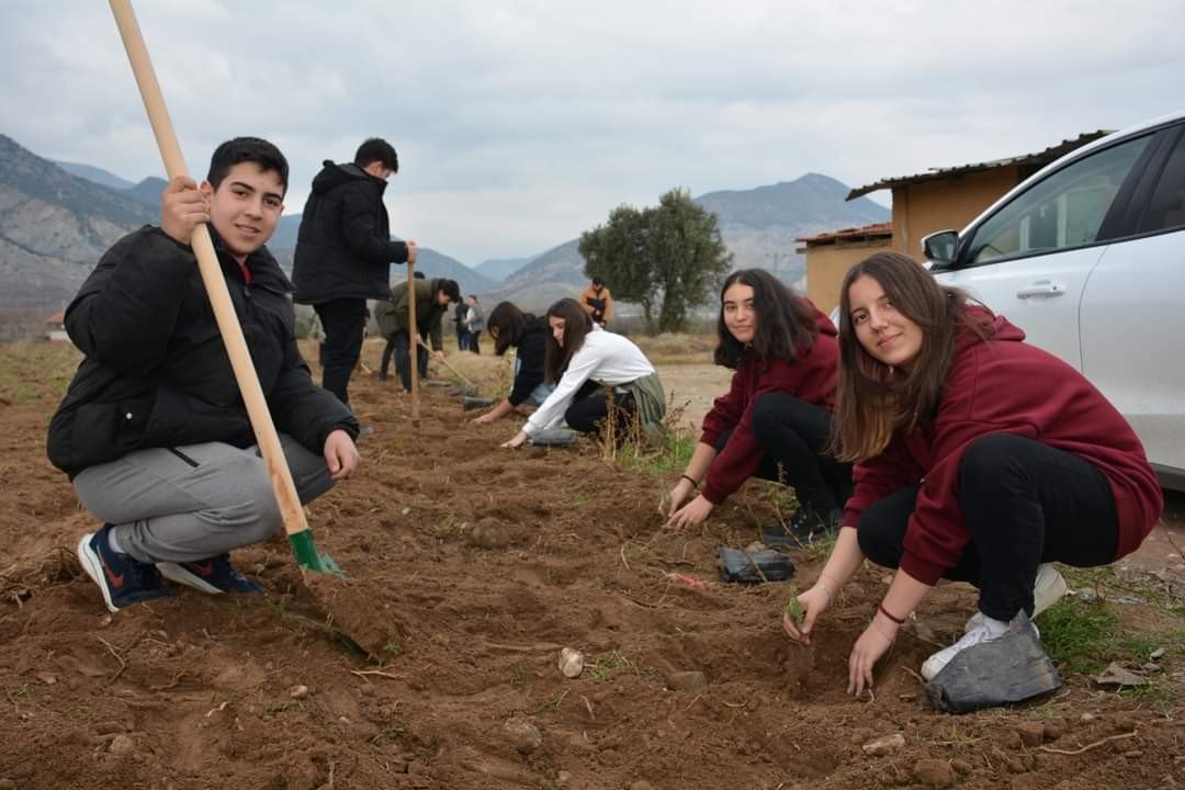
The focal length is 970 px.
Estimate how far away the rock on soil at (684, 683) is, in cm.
251.6
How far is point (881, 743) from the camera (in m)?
2.100
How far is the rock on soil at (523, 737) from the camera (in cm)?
218.6
